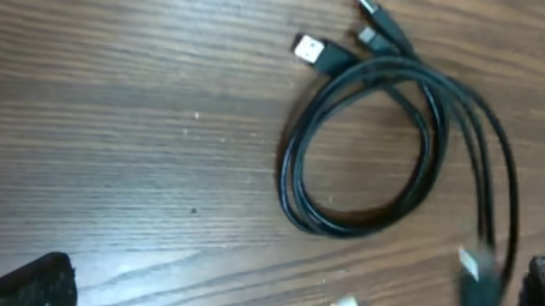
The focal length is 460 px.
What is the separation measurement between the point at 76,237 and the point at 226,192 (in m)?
0.079

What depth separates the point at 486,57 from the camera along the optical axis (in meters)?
0.278

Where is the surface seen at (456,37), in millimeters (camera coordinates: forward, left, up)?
(267, -112, 70)

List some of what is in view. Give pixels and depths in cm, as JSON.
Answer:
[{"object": "stiff plug", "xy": [309, 48], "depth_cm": 23.9}]

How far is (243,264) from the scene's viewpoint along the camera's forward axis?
0.917ft

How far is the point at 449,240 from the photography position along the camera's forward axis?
0.323 metres

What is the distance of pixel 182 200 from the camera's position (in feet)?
0.833

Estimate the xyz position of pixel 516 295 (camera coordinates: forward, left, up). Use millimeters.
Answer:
(366, -198, -116)

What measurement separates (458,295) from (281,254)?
0.507 ft

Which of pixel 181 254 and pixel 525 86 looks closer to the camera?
pixel 181 254

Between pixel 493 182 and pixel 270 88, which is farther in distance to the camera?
pixel 493 182

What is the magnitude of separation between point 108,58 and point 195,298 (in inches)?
5.75

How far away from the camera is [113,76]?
22.1 centimetres

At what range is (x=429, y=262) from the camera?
1.066ft

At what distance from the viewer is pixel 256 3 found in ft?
0.747

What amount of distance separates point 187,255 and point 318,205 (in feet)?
0.267

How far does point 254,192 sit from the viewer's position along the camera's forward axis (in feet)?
0.869
